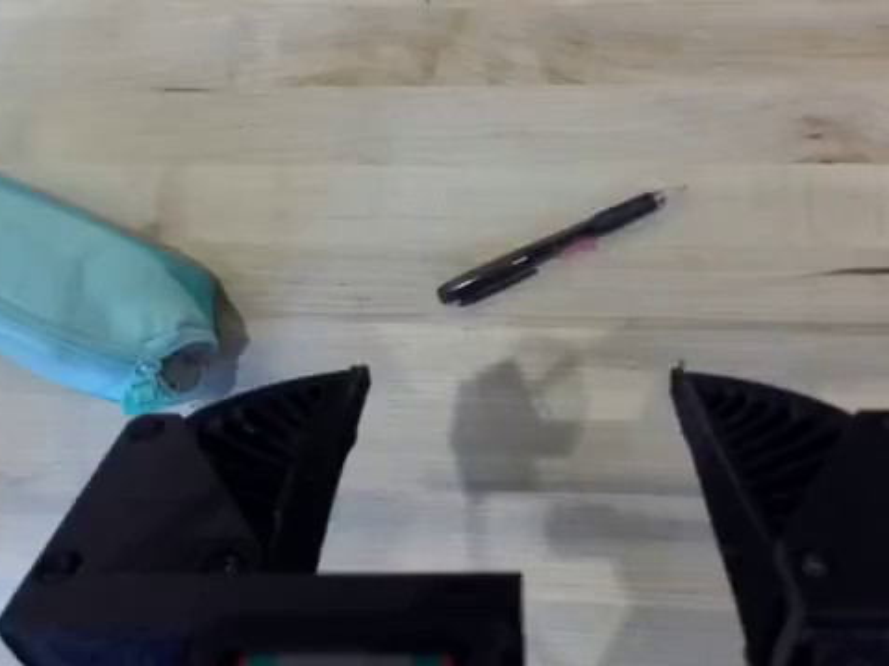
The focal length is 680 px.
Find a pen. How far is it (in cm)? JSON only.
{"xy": [550, 248], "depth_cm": 36.7}
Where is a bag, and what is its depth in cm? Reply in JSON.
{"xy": [63, 278], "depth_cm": 32.7}
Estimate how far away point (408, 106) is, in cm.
38.9
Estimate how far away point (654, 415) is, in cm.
36.3
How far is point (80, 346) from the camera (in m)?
0.309
